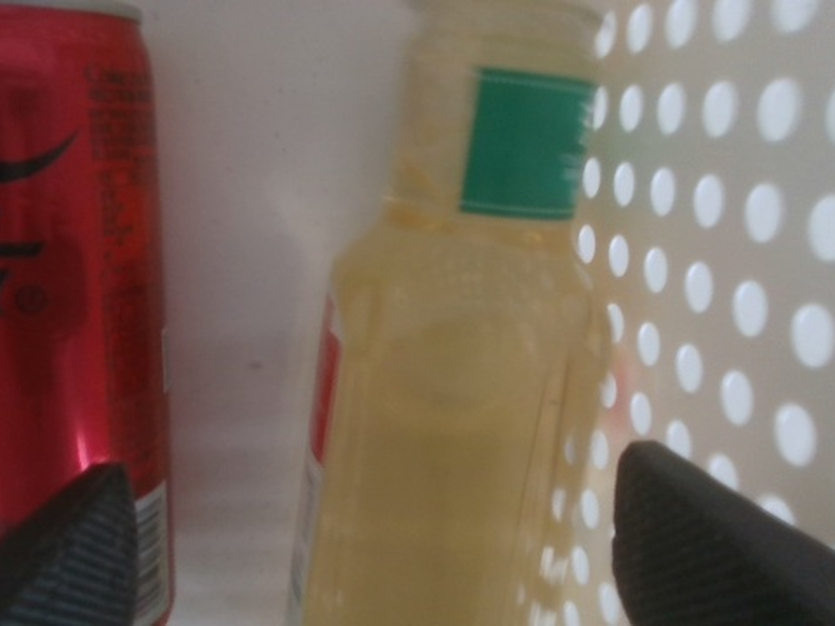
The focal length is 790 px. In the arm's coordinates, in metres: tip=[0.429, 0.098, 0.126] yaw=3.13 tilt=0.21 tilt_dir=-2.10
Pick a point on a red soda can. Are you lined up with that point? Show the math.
Red soda can: at (7, 279)
Spot straight below the gripper: (357, 439)
Error right in the image ≈ -0.063 m
Error up in the image ≈ 0.034 m
Image right, in the arm's axes = (cos(yaw), sin(yaw)) = (cos(3.13), sin(3.13)) = (-1.000, 0.012)
Image up, in the arm's axes = (-sin(yaw), cos(yaw)) = (-0.012, -1.000)
Move = error right · image right + error up · image up = -0.063 · (-1.000, 0.012) + 0.034 · (-0.012, -1.000) = (0.063, -0.035) m
Target = tip + move = (0.429, 0.098) + (0.063, -0.035) = (0.492, 0.063) m
Length of the move = √(0.063² + (-0.035)²) = 0.072 m
Lined up (within 0.02 m)? 0.072 ≥ 0.02, so no
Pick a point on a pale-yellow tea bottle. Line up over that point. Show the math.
Pale-yellow tea bottle: at (449, 400)
Spot straight below the gripper: (357, 439)
Error right in the image ≈ 0.018 m
Error up in the image ≈ 0.007 m
Image right, in the arm's axes = (cos(yaw), sin(yaw)) = (cos(3.13), sin(3.13)) = (-1.000, 0.012)
Image up, in the arm's axes = (-sin(yaw), cos(yaw)) = (-0.012, -1.000)
Move = error right · image right + error up · image up = 0.018 · (-1.000, 0.012) + 0.007 · (-0.012, -1.000) = (-0.018, -0.007) m
Target = tip + move = (0.429, 0.098) + (-0.018, -0.007) = (0.411, 0.091) m
Length of the move = √((-0.018)² + (-0.007)²) = 0.019 m
Lined up before the move (within 0.02 m)? 0.019 < 0.02, so yes
